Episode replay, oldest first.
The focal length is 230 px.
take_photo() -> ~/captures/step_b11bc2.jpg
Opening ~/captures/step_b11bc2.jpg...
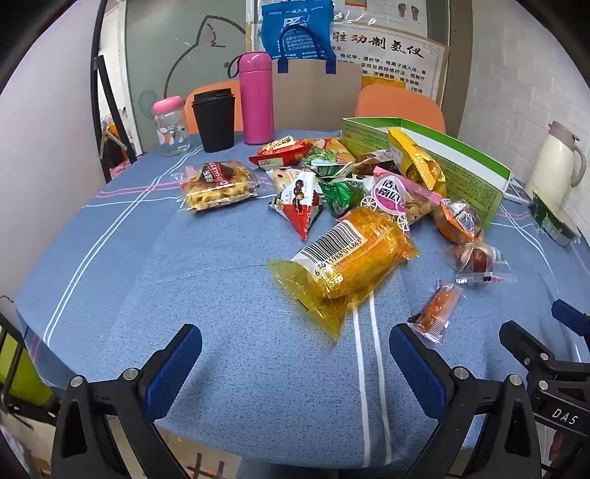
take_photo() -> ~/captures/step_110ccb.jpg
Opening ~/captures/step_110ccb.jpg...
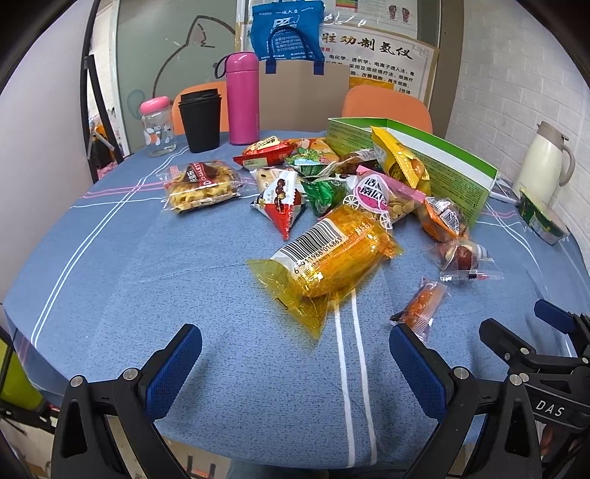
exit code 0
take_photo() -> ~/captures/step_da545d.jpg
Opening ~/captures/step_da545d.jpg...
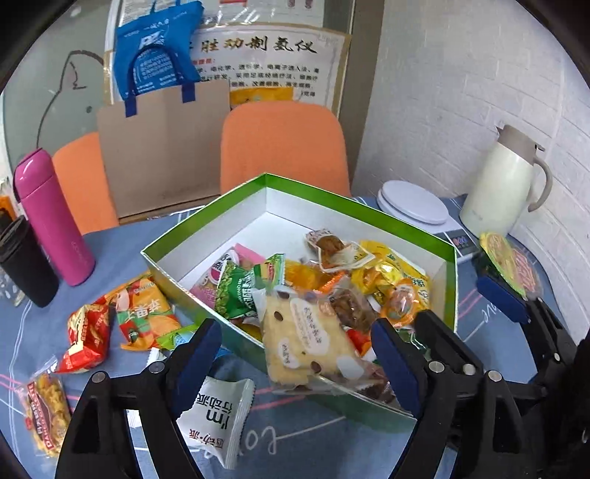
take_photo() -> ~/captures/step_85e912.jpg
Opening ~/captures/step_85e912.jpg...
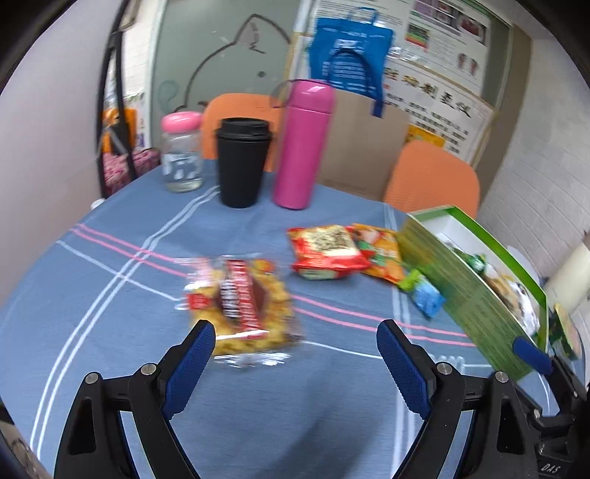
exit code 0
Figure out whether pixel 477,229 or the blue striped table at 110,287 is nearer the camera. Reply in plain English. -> The closer one is the blue striped table at 110,287.
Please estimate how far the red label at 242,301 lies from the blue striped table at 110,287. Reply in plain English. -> Somewhere around 15.4 centimetres.
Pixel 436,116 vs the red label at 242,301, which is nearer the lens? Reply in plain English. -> The closer one is the red label at 242,301.
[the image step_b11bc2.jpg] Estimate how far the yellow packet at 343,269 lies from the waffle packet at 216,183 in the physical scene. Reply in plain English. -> That's roughly 17.8 centimetres.
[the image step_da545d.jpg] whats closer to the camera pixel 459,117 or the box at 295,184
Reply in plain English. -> The box at 295,184, by the look of it.
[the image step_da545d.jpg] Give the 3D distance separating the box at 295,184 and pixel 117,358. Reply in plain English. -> Straight line: 30.7 centimetres.
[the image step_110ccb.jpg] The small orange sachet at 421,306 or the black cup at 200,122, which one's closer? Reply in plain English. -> The small orange sachet is closest.
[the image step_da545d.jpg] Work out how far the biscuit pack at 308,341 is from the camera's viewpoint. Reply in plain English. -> I'd say 12.7 centimetres.
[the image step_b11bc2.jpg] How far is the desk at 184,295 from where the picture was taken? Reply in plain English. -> 16.6 centimetres or so.
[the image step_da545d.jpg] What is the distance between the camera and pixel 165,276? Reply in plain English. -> Maybe 16.6 centimetres.
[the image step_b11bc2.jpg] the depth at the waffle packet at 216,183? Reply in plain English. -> I'd estimate 23.5 centimetres.
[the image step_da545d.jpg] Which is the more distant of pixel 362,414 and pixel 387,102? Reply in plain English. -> It's pixel 387,102.
